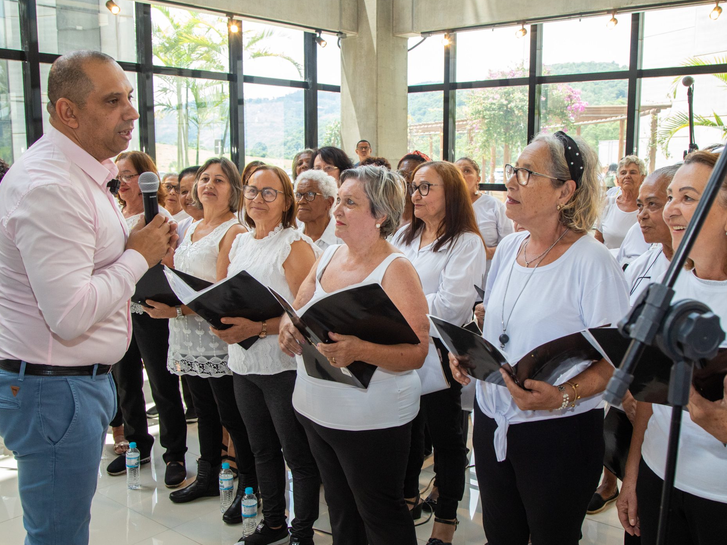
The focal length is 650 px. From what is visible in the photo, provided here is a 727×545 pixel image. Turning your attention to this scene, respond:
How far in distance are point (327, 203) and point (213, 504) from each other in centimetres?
174

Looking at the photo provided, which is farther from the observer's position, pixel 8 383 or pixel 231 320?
pixel 231 320

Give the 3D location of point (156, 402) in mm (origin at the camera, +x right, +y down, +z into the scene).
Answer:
(-1205, 759, 3818)

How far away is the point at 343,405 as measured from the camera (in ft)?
7.11

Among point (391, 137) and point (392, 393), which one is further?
point (391, 137)

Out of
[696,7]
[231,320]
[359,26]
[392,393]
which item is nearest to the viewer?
[392,393]

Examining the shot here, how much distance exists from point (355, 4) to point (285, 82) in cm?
144

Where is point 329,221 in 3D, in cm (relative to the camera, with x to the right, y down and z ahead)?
(-19, -29, 371)

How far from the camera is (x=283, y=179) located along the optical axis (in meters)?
3.06

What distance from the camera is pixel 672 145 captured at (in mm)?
7894

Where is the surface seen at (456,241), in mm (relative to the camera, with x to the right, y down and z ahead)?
(442, -145, 3089)

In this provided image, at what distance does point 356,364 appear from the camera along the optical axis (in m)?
2.12

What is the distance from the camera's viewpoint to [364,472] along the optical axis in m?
2.17

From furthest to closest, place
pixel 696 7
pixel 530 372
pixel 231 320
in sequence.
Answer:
1. pixel 696 7
2. pixel 231 320
3. pixel 530 372

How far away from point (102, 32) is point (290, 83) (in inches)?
102

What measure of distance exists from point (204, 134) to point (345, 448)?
7.03m

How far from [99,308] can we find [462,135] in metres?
8.27

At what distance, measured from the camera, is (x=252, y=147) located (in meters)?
8.97

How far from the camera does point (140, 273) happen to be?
1.94 metres

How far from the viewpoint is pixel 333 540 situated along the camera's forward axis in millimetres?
2451

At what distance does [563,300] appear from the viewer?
1873 mm

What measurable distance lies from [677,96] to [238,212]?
6378mm

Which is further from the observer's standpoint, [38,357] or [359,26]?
[359,26]
